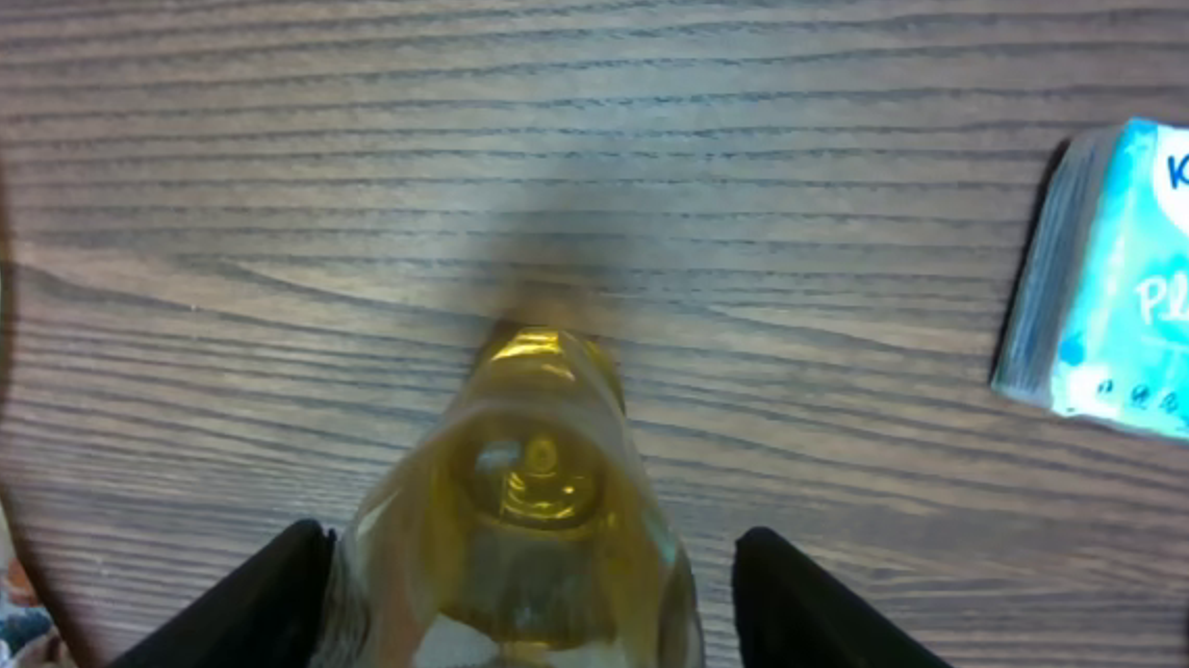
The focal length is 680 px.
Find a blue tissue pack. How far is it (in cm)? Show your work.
Pixel: (1123, 298)
Endpoints: (1104, 424), (1146, 121)
Apparent size = √((1146 - 1104)² + (424 - 121)²) = 306 px
Physical size ≈ 7.5 cm
Depth = focal length · physical size / apparent size = 680 · 7.5 / 306 = 16.7 cm
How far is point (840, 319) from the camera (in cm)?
19.3
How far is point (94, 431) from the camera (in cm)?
20.0
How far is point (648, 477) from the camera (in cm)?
19.5
